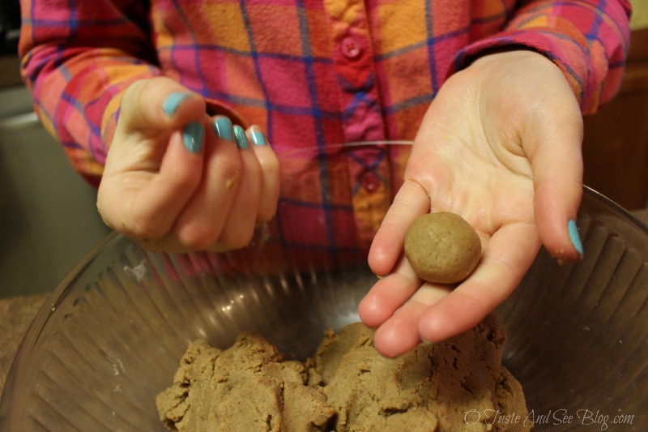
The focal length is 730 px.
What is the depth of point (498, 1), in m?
0.399
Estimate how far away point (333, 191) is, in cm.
40.8
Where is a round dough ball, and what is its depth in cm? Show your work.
Pixel: (442, 247)
Endpoints: (407, 232), (476, 263)
Size in pixels = √((476 - 407)² + (263 - 232)²) = 76 px
Physical size ≈ 3.2 cm
Distance from the camera = focal length · physical size / size in pixels = 730 · 3.2 / 76 = 30.7 cm
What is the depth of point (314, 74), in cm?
39.5
